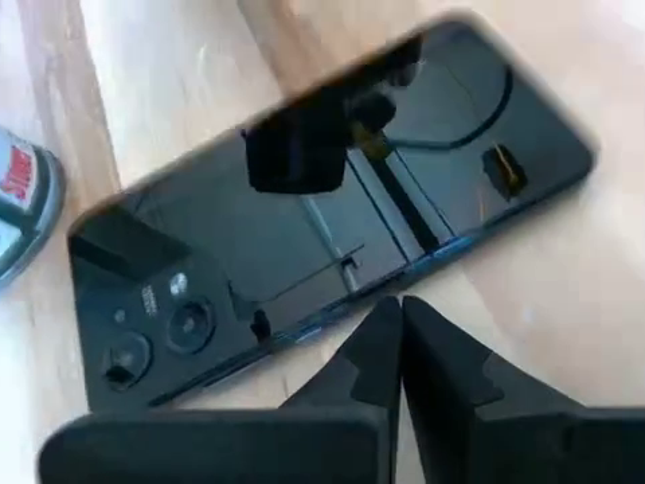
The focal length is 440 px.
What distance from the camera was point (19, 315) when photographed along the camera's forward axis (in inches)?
6.14

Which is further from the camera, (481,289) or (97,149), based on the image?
(97,149)

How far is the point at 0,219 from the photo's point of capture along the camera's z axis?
0.499 ft

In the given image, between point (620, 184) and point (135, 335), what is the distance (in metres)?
0.14

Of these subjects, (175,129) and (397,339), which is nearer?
(397,339)

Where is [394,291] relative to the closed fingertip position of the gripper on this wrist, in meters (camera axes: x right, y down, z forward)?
(-0.001, -0.006, 0.007)

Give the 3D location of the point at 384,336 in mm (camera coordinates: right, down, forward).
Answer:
(11, 17, 78)

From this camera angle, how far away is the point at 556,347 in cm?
9.7

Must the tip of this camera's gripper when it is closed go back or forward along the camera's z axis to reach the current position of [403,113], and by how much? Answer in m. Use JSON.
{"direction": "forward", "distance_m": 0.023}

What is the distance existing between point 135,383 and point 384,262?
7.4 centimetres

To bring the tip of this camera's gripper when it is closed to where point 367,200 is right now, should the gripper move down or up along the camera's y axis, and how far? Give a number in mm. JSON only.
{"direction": "up", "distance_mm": 31}

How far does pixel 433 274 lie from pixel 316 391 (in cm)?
6.2

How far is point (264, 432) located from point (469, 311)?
0.08 meters

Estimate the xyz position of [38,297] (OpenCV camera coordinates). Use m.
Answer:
(-0.096, 0.019, 0.156)

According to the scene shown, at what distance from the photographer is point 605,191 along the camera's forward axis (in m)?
0.11

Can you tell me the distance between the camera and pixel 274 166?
138 mm

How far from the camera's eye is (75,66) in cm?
20.8

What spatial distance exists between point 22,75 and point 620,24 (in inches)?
9.85

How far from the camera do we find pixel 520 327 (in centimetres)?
10.1

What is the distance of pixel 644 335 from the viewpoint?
9.2 centimetres

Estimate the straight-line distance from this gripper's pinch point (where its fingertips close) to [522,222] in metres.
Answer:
0.04

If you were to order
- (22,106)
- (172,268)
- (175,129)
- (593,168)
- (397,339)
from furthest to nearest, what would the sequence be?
1. (22,106)
2. (175,129)
3. (172,268)
4. (593,168)
5. (397,339)

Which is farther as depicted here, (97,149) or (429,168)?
(97,149)

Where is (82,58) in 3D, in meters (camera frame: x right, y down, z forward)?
(-0.109, -0.084, 0.209)

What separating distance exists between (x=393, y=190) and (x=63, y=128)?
0.488 feet

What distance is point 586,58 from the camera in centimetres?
12.5

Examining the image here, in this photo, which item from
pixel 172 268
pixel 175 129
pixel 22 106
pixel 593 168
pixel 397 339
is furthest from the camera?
pixel 22 106
